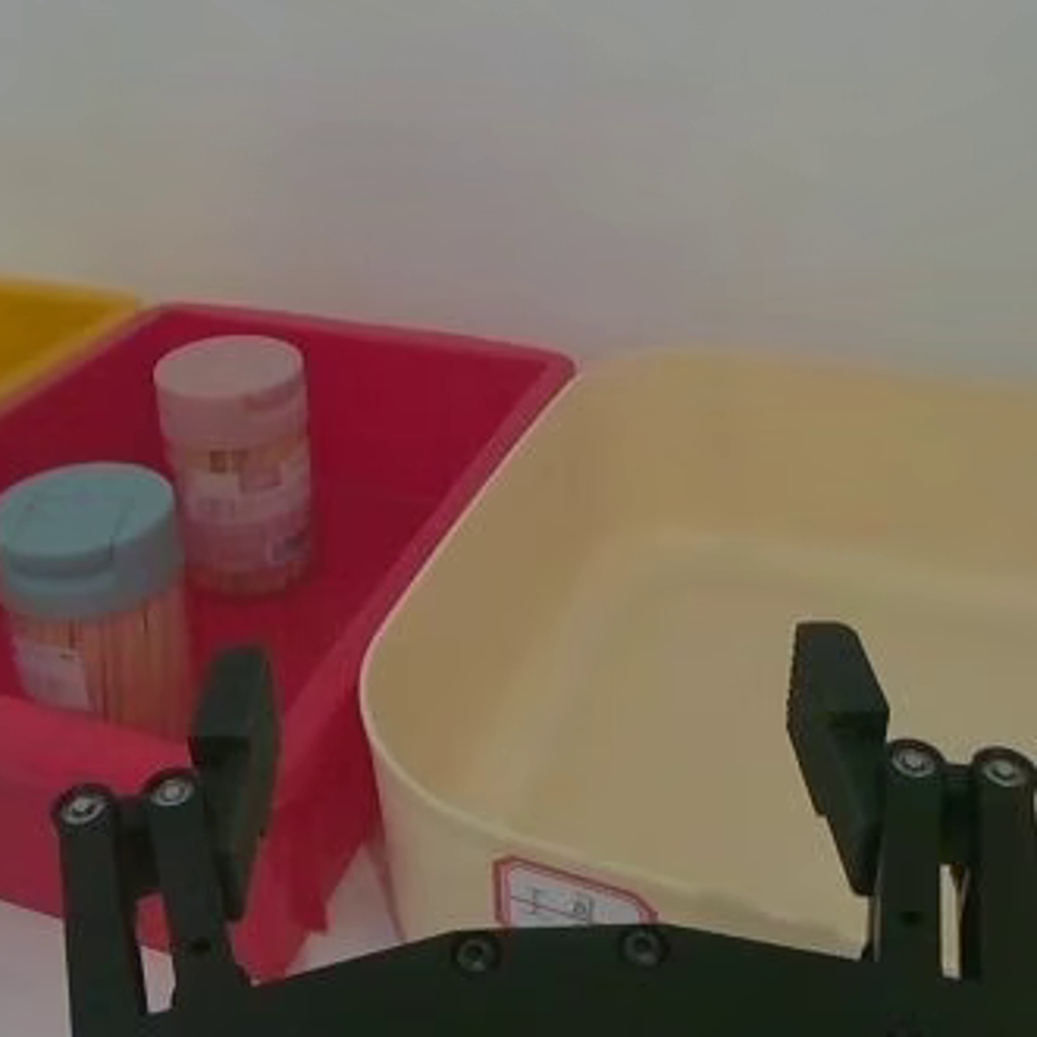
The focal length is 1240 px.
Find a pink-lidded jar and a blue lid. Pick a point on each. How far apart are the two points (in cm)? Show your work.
Pink-lidded jar: pixel (230, 393), depth ≈ 39.5 cm
Blue lid: pixel (86, 537), depth ≈ 31.2 cm
Offset across the image ≈ 4.2 cm
Depth offset = 39.5 − 31.2 = 8.3 cm
Distance = √(offset across the image² + depth offset²) = √(4.2² + 8.3²) = 9.3 cm
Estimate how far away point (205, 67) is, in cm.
53.0
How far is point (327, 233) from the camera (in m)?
0.544
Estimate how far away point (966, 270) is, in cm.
45.4
